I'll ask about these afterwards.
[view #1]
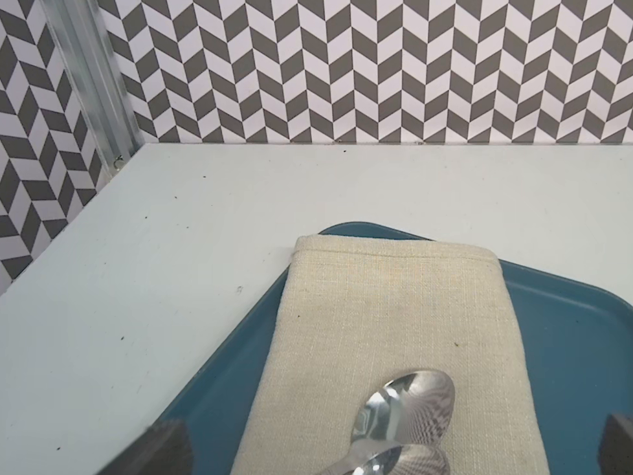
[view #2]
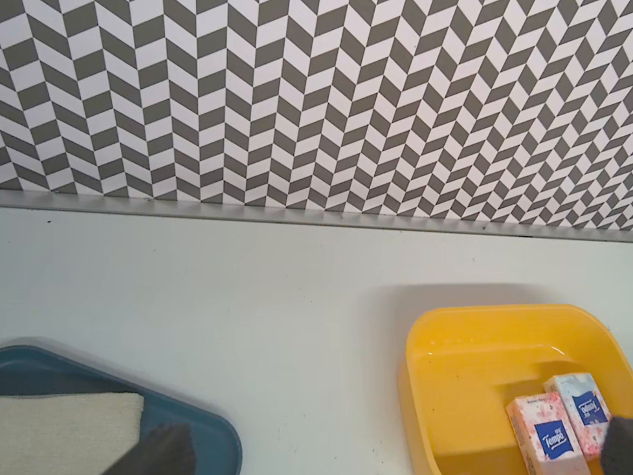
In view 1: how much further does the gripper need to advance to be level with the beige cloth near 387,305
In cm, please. 13.7
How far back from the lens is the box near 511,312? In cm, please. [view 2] 45.7
